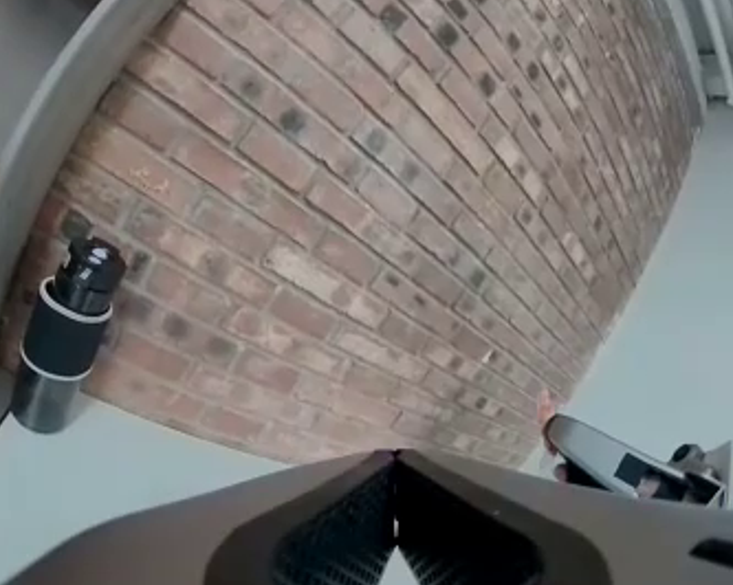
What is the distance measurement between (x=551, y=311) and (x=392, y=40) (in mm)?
732

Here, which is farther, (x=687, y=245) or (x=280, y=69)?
(x=687, y=245)

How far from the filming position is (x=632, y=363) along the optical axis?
0.91 m

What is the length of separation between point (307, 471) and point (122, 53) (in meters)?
0.48

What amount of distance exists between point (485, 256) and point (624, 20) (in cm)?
84.1

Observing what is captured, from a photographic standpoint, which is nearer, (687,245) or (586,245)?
(586,245)

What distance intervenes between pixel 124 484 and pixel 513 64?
94.9 centimetres

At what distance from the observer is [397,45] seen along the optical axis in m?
0.46

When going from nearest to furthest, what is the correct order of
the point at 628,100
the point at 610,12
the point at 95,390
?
the point at 95,390 < the point at 610,12 < the point at 628,100

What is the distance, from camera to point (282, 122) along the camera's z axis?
43.8 cm

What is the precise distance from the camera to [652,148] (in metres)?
0.81

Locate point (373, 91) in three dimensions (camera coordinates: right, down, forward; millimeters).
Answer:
(7, -312, 469)

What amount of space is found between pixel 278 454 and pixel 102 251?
0.48 m

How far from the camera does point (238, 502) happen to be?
0.07 m

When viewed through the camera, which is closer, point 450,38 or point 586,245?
point 450,38

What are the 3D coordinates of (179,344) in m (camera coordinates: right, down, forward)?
(-0.288, 0.079, 0.479)

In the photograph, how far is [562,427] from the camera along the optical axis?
213mm

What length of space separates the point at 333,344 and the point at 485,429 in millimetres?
558

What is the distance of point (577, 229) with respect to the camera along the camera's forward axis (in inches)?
29.69

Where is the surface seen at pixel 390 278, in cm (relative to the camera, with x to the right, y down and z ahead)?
(4.2, -2.6, 58.5)

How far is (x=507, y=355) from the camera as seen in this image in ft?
2.57

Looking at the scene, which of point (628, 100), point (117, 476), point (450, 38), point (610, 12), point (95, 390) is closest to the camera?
point (117, 476)

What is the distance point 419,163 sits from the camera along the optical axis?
21.11 inches
